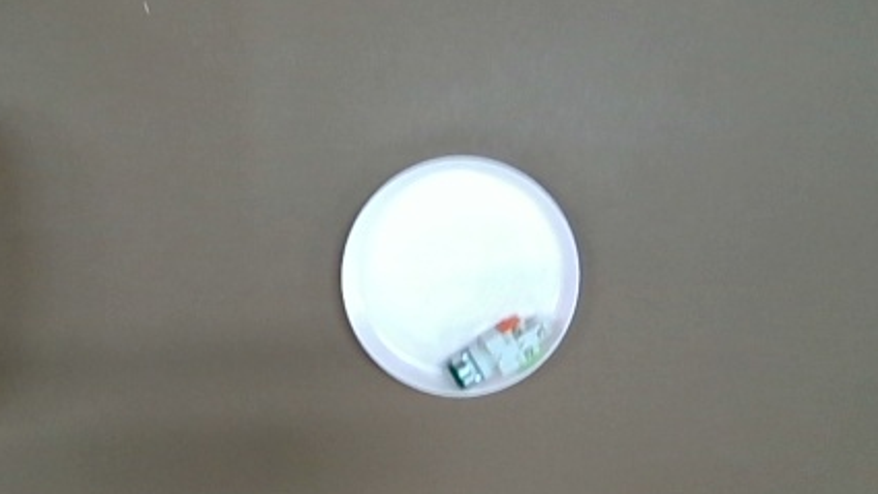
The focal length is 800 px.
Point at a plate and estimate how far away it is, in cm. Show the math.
Position in the image: (461, 247)
Edges: (460, 156), (460, 395)
Size in the image = 395 - 156 = 239 px
True size ≈ 18.5 cm
Depth = focal length · true size / size in the image = 800 · 18.5 / 239 = 61.9 cm
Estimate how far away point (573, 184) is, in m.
0.632
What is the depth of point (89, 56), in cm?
62.2
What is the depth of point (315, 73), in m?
0.625
